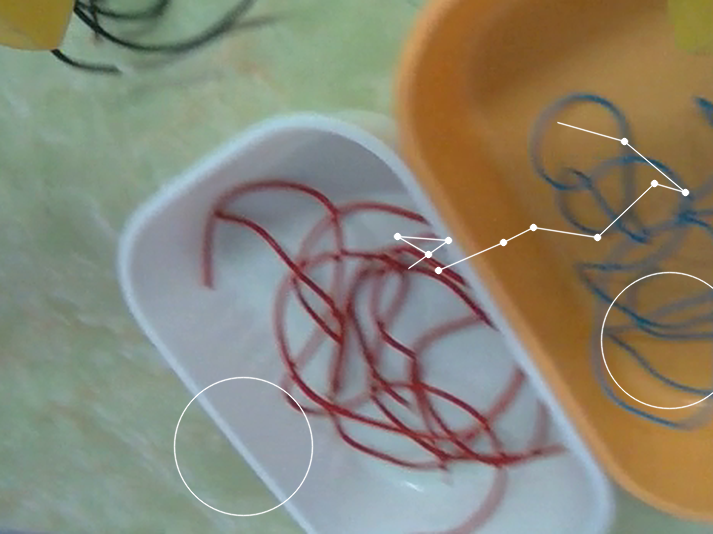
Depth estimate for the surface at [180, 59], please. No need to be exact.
Approximately 0.30 m
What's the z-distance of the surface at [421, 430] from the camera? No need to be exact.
Approximately 0.35 m
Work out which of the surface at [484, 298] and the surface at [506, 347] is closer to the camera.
The surface at [484, 298]
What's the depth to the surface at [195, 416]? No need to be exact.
Approximately 0.42 m
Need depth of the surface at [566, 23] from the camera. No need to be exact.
Approximately 0.24 m
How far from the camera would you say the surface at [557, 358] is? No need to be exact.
Approximately 0.24 m
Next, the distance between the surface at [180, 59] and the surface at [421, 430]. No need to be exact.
Approximately 0.24 m
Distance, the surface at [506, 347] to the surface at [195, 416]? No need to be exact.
Approximately 0.22 m
